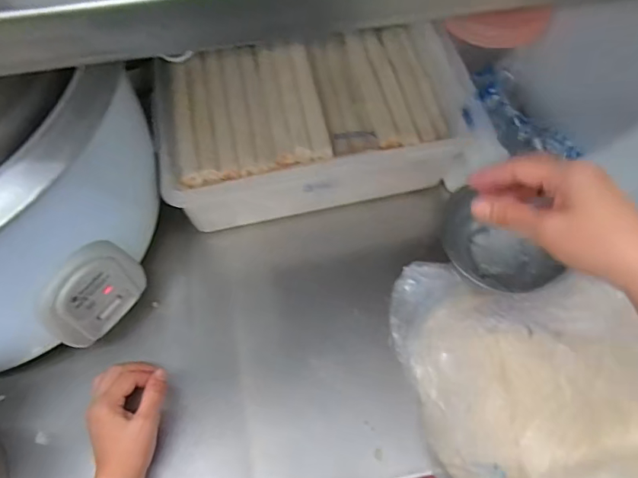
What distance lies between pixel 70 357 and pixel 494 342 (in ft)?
1.491

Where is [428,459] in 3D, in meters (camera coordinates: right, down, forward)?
(0.109, 0.219, 0.484)

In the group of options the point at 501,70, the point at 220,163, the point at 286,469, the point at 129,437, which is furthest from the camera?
the point at 501,70

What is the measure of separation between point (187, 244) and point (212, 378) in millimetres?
168

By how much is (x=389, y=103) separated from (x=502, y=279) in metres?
0.249

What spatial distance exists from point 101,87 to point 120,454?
1.056 ft

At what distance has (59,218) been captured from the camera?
0.441 metres

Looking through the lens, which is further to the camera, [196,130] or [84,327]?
[196,130]

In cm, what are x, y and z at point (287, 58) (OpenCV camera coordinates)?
(-4.1, -23.2, 62.7)

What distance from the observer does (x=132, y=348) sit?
0.546 metres

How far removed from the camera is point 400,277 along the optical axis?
56.7 cm

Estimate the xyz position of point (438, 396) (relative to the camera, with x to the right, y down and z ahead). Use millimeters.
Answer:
(118, 155, 478)

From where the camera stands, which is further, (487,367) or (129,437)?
(487,367)

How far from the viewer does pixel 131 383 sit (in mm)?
480

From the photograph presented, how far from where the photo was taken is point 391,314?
556 mm

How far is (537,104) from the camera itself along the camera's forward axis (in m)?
0.693

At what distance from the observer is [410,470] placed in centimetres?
48.5

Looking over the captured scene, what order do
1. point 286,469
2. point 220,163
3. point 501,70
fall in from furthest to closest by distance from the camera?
point 501,70 > point 220,163 > point 286,469

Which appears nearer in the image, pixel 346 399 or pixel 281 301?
pixel 346 399

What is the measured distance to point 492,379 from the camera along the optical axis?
508 millimetres

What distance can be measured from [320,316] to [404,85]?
0.308 meters

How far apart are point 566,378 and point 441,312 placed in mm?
143

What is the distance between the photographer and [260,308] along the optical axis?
57.7 centimetres
